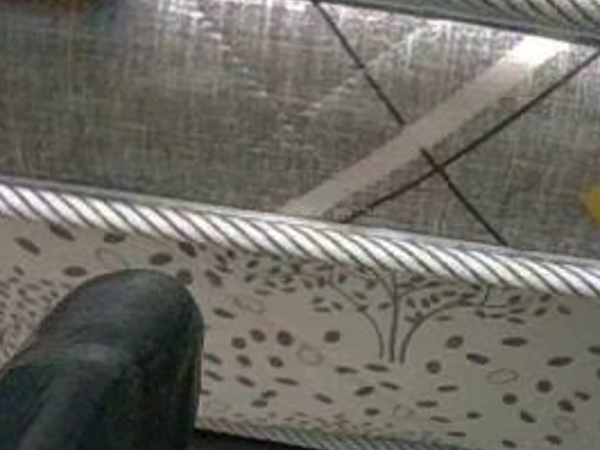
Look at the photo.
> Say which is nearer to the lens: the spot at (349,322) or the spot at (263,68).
spot at (263,68)
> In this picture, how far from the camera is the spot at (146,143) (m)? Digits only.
0.254
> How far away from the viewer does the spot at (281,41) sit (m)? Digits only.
0.233
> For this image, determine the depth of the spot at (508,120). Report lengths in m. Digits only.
0.228
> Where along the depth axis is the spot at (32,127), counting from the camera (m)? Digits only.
0.257
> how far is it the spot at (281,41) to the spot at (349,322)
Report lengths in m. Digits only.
0.096
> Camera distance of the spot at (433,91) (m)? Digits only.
0.230
